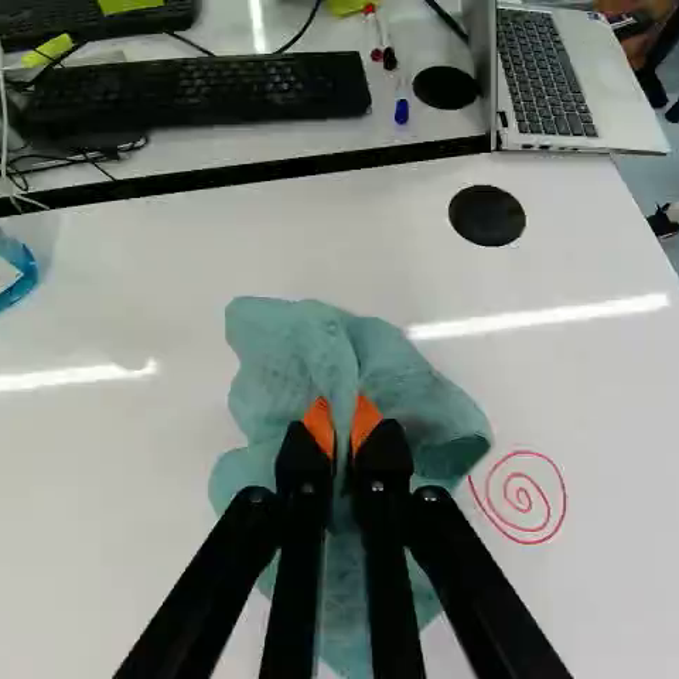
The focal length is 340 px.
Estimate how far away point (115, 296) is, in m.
0.36
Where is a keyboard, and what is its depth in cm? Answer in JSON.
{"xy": [198, 89], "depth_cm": 42.5}
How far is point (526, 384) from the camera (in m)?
0.33
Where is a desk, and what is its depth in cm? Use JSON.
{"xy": [283, 140], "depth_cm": 43.3}
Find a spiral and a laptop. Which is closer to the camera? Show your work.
Spiral: at (522, 492), depth ≈ 29.2 cm
Laptop: at (545, 72), depth ≈ 45.4 cm
Comparison: 29.2 < 45.4
Closer to the camera: spiral
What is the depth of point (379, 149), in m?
0.43
